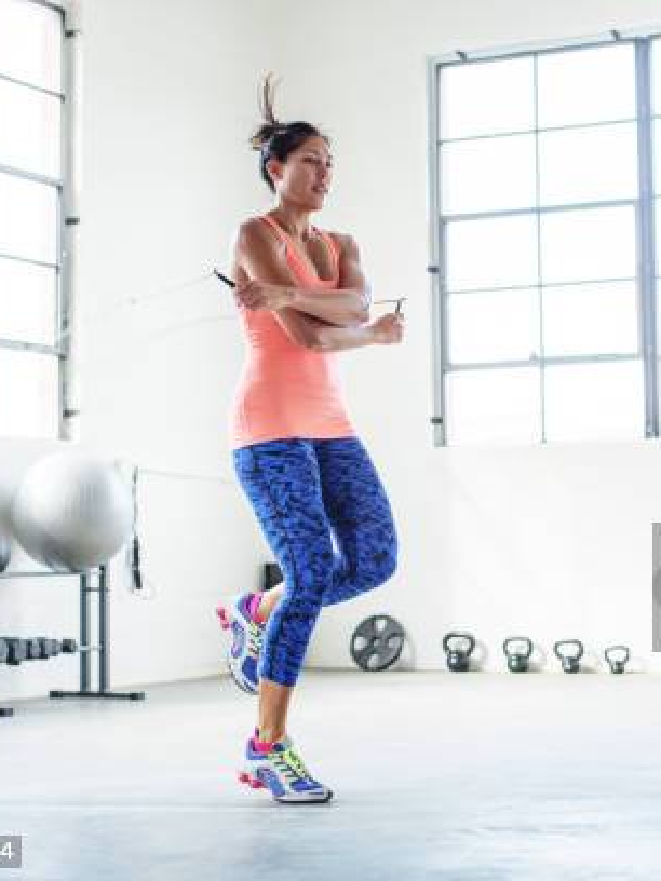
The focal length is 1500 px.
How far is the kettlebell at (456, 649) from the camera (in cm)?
794.1
